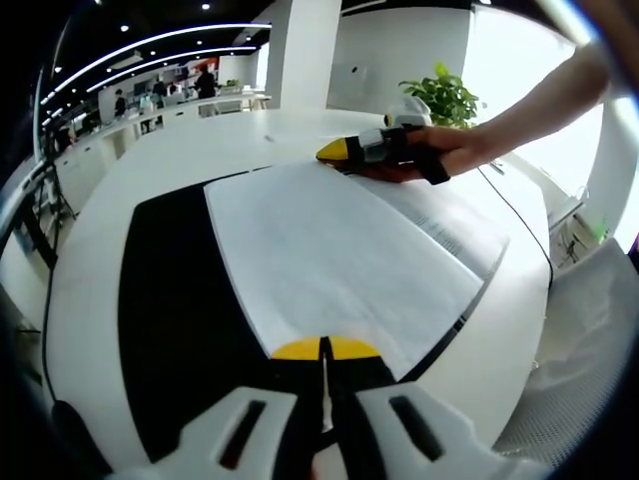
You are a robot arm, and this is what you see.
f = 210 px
Input: Which of these two is further from the camera: pixel x=447, y=140, pixel x=311, y=104?
A: pixel x=311, y=104
B: pixel x=447, y=140
Output: A: pixel x=311, y=104
Input: How far from the page at x=329, y=251 is pixel x=311, y=104?
A: 1.417 meters
B: 3.013 meters
C: 6.407 meters
D: 13.622 meters
Output: B: 3.013 meters
Input: How much distance separates the camera from the page at x=329, y=251?
A: 0.320 meters
B: 0.178 meters
Output: B: 0.178 meters
Input: Of pixel x=371, y=225 and pixel x=314, y=263, which one is farther from the camera?
A: pixel x=371, y=225
B: pixel x=314, y=263
Output: A: pixel x=371, y=225
Input: Estimate, in the real 3D scene, the distance from pixel x=389, y=246 to pixel x=435, y=366.
A: 0.113 meters
B: 0.058 meters
Output: A: 0.113 meters
Input: How much extra distance from the camera does pixel x=389, y=246 have compared with pixel x=435, y=366?
A: 0.262 meters
B: 0.143 meters
C: 0.077 meters
Output: C: 0.077 meters
Input: From the camera, how far is pixel x=489, y=259?
A: 0.126 meters
B: 0.185 meters
C: 0.272 meters
Output: B: 0.185 meters
